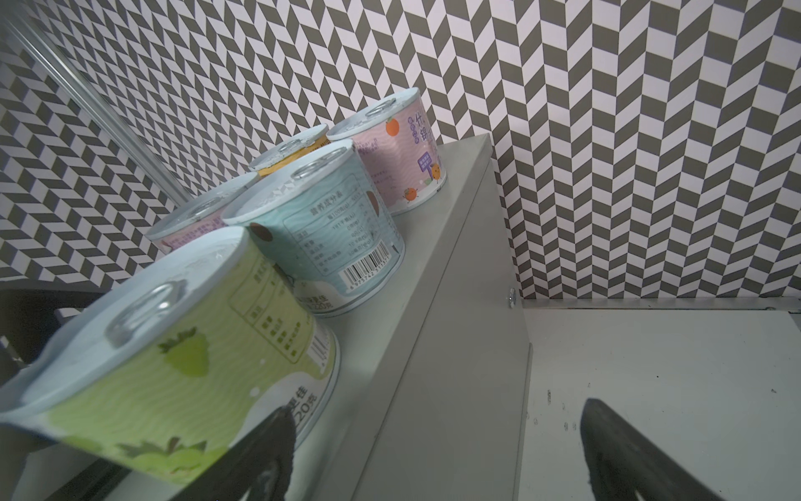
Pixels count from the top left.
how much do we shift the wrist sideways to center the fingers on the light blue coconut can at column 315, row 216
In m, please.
left: 0.043
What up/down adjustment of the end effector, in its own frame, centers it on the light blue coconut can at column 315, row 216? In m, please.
up: 0.049
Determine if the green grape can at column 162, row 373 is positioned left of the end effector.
Yep.
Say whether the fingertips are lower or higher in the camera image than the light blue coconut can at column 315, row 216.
Lower.
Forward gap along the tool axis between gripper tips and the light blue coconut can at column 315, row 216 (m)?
0.053
